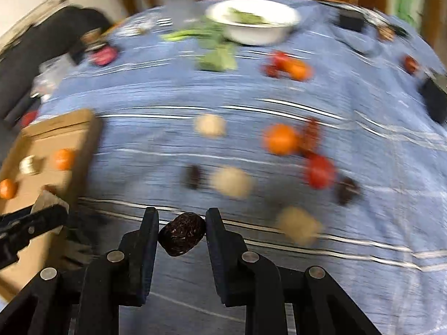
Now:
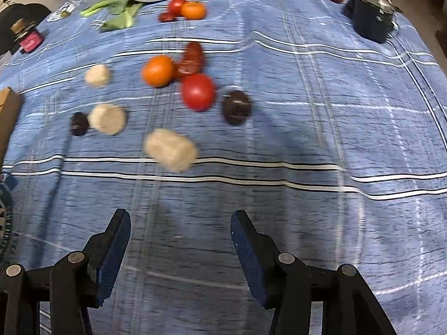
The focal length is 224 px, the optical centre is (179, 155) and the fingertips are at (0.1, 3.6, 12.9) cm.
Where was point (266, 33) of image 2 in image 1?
[363, 112]
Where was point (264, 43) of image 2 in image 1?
[362, 123]
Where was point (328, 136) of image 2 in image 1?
[404, 221]
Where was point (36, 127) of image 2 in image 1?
[131, 165]
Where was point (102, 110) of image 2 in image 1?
[224, 170]
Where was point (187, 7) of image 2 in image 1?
[291, 65]
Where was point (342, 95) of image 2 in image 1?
[415, 182]
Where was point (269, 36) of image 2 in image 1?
[366, 116]
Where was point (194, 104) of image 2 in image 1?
[318, 184]
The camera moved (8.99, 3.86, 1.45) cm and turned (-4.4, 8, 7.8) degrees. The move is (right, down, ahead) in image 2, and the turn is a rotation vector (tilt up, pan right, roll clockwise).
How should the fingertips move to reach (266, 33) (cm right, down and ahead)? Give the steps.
Match in image 1: (363, 112)
Lens distortion: too large to triangulate
Depth by eye ~ 20.2 cm
Right of the camera ~ 9.4 cm
Down from the camera ~ -13.1 cm
Offset = (right, down, depth) - fingertips = (9.4, -13.1, 20.2) - (0.1, 3.6, 12.9) = (9.3, -16.7, 7.3) cm
Would the fingertips close on that exact spot? no
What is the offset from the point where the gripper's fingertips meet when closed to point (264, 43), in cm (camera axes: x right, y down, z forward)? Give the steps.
Match in image 1: (362, 123)
Lens distortion: too large to triangulate
Depth by eye ~ 19.7 cm
Right of the camera ~ 8.8 cm
Down from the camera ~ -11.5 cm
Offset = (right, down, depth) - fingertips = (8.8, -11.5, 19.7) - (0.1, 3.6, 12.9) = (8.7, -15.1, 6.8) cm
Would the fingertips close on that exact spot? no
